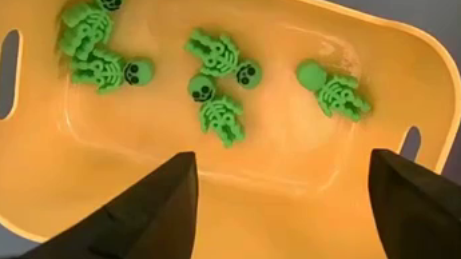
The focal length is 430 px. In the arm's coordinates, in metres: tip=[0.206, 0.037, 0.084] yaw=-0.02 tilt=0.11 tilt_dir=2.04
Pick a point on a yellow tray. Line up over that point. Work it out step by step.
Yellow tray: at (286, 236)
Where the gripper would land: (275, 95)
Gap right in the picture ≈ 0.005 m
Gap up in the picture ≈ -0.054 m
Picture right, in the arm's axes = (cos(yaw), sin(yaw)) = (cos(-0.02), sin(-0.02)) = (1.000, -0.020)
Picture up, in the arm's axes = (-sin(yaw), cos(yaw)) = (0.020, 1.000)
Move = gap right * picture right + gap up * picture up = 0.005 * (1.000, -0.020) + (-0.054) * (0.020, 1.000) = (0.004, -0.054) m
Target = tip + move = (0.206, 0.037) + (0.004, -0.054) = (0.210, -0.017) m
Distance to move = sqrt(0.004^2 + (-0.054)^2) = 0.054 m
Lined up before the move (within 0.02 m)? 0.054 >= 0.02, so no
